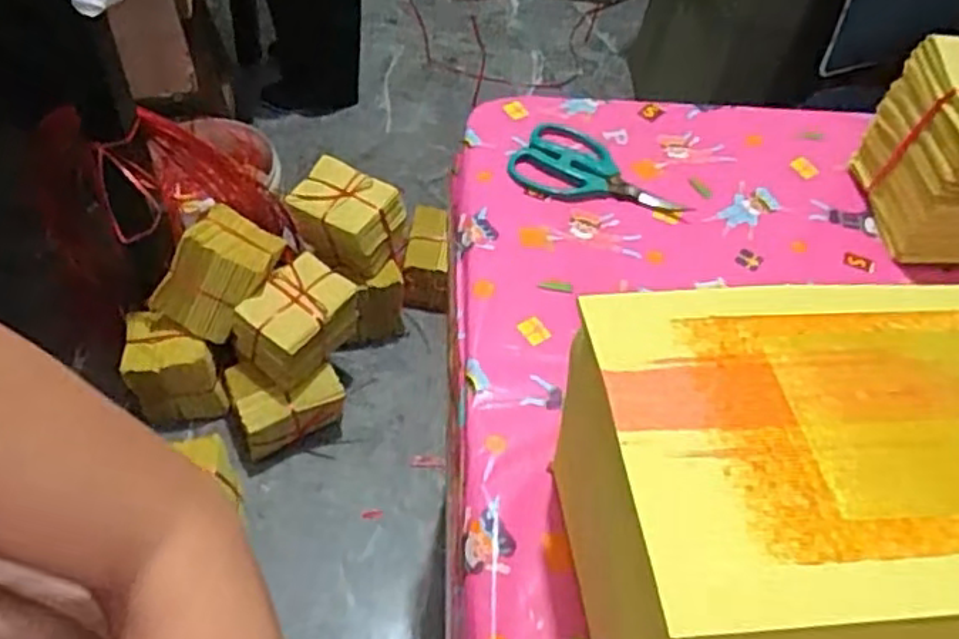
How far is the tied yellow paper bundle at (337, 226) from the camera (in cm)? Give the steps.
Edge pixels: (306, 175), (394, 255)
Actual size ≈ 20.6 cm
Size in the image = √((394 - 306)² + (255 - 175)²) = 119 px
Focal length ≈ 800 px
Depth = focal length · actual size / size in the image = 800 · 20.6 / 119 = 138.5 cm
